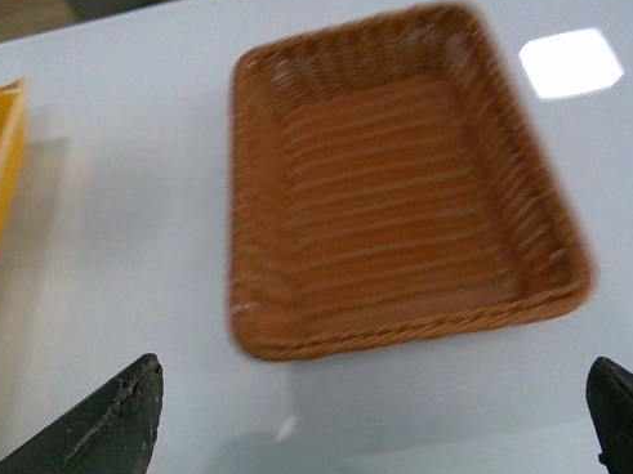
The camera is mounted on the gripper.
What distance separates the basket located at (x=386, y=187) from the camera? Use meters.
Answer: 0.462 m
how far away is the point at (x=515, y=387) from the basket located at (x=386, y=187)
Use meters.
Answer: 0.202 m
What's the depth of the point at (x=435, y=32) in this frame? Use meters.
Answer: 0.499 m
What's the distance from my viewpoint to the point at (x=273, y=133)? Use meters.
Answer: 0.499 m
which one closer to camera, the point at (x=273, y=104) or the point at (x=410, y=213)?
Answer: the point at (x=410, y=213)
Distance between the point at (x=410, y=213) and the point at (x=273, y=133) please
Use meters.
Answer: 0.156 m
